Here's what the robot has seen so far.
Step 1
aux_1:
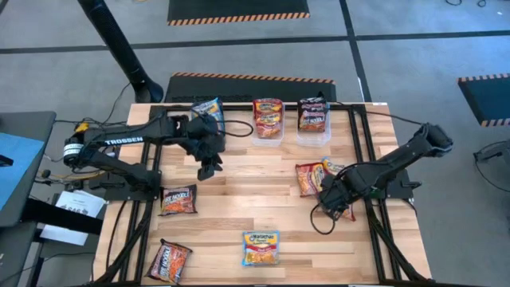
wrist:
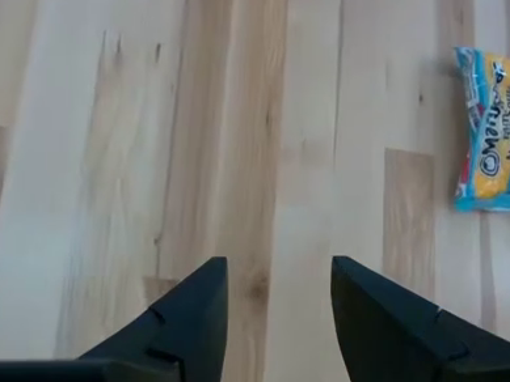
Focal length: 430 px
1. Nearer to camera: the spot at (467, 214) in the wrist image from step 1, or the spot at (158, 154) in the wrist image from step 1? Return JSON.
{"answer": "spot at (158, 154) in the wrist image from step 1"}
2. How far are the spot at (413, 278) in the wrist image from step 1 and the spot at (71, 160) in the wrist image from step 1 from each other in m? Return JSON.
{"answer_m": 0.261}
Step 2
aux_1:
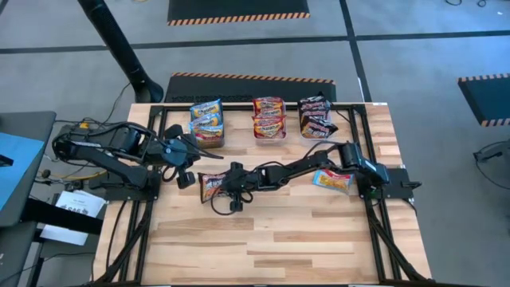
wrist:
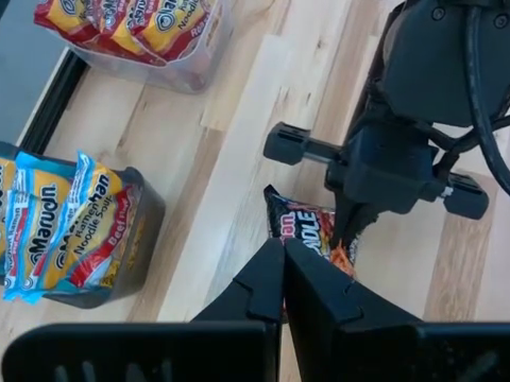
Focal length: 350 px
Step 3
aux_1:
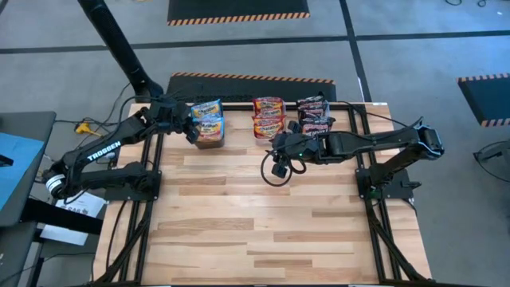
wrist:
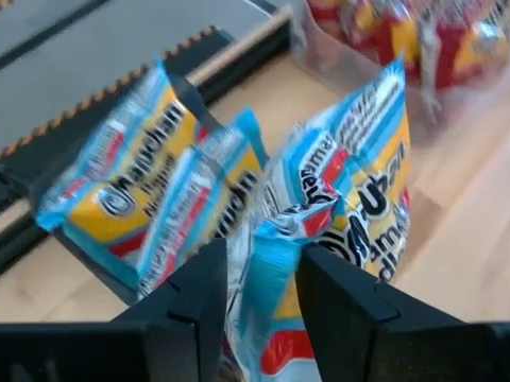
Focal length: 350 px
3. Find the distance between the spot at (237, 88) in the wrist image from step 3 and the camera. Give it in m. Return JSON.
{"answer_m": 0.358}
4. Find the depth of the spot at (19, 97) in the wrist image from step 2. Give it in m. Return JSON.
{"answer_m": 1.462}
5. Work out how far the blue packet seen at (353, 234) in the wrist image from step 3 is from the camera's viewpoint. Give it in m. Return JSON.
{"answer_m": 0.115}
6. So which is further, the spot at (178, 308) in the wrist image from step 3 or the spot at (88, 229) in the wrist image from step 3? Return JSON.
{"answer": "spot at (88, 229) in the wrist image from step 3"}
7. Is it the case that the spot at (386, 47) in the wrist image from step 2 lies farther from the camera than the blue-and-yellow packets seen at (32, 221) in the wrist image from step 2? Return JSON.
{"answer": false}
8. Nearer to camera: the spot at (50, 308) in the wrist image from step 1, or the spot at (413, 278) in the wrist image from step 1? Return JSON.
{"answer": "spot at (50, 308) in the wrist image from step 1"}
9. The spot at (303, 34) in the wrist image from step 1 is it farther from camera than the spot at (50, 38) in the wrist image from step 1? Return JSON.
{"answer": true}
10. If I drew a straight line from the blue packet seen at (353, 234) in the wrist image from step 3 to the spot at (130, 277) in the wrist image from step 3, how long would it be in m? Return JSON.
{"answer_m": 0.148}
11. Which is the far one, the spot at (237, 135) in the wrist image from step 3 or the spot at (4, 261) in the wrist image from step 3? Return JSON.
{"answer": "spot at (4, 261) in the wrist image from step 3"}
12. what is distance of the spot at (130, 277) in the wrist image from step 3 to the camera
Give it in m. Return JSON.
{"answer_m": 0.207}
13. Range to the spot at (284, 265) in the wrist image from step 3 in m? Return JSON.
{"answer_m": 0.097}
